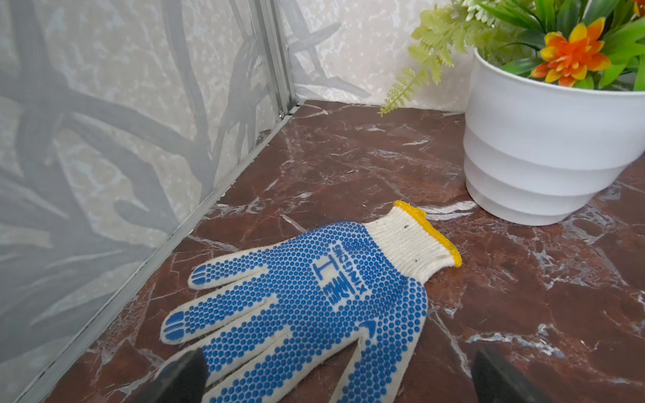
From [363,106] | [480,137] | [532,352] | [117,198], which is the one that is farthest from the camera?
[363,106]

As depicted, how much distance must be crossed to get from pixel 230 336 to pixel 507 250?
0.22 meters

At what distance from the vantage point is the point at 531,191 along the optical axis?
194mm

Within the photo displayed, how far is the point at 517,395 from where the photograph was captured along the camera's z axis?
68 mm

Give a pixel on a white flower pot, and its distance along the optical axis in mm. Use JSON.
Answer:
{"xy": [545, 144], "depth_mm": 167}

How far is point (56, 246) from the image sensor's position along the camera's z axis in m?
0.25

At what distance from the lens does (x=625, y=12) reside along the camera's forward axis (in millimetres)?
141

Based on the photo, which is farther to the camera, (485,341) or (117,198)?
(117,198)

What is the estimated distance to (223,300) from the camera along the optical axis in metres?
0.21

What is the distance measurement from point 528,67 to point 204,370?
23.0cm

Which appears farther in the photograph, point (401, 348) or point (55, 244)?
point (55, 244)

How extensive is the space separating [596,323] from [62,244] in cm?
41.1

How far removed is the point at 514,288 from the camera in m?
0.19

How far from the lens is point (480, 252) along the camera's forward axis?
0.703 ft

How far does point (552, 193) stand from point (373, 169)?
16.3cm

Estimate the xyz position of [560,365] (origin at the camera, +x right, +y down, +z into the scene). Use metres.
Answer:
(0.143, 0.091, 0.153)

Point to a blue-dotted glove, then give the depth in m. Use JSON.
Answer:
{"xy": [321, 290], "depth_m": 0.205}

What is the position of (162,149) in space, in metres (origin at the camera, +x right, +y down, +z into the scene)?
(-0.177, -0.054, 0.322)

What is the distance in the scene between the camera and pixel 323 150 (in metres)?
0.34
